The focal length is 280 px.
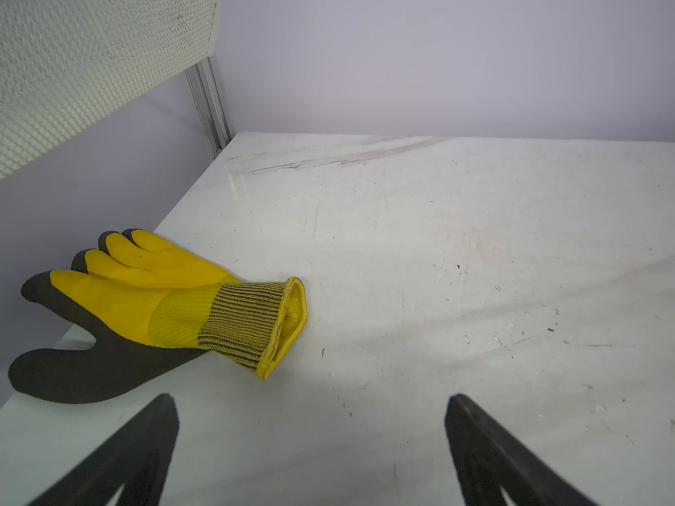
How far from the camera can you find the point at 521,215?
0.276m

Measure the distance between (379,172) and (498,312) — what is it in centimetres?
19.6

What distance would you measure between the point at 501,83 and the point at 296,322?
15.47 inches

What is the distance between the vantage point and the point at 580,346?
188mm

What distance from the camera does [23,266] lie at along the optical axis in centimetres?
19.3

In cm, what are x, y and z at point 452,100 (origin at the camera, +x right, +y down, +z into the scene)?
(15.7, -19.7, 40.1)

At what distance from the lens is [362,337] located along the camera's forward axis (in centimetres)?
19.7

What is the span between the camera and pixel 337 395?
0.173 metres

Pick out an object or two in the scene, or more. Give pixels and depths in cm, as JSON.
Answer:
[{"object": "yellow-and-black glove", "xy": [144, 306], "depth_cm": 19.3}]

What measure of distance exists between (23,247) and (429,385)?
0.978 ft

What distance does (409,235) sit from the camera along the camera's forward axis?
0.865ft

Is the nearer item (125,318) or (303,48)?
(125,318)

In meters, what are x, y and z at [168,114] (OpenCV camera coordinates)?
(-0.220, -0.168, 0.349)

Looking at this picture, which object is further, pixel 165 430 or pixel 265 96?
pixel 265 96

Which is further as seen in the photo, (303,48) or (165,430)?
(303,48)

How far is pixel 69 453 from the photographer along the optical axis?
0.512ft

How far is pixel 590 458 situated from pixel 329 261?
18.6 centimetres

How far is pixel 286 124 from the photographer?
45.9 cm
